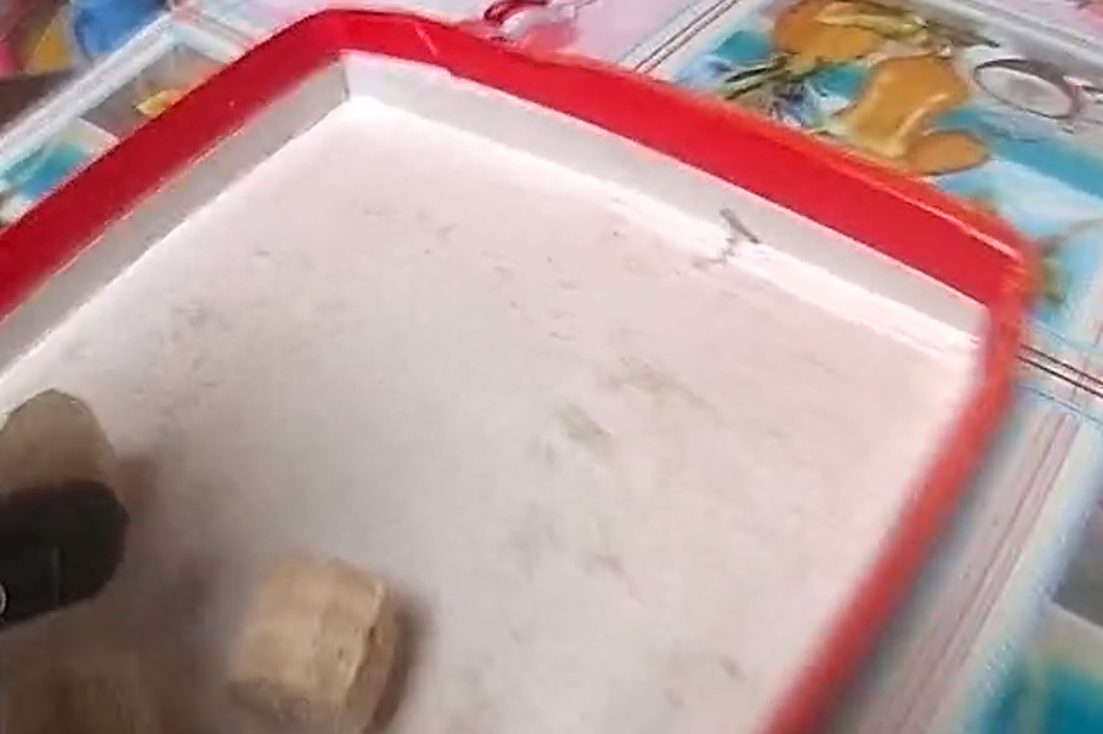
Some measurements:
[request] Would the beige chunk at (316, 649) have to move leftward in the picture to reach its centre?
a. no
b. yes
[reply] a
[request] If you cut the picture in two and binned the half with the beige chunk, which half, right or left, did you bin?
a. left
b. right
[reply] a
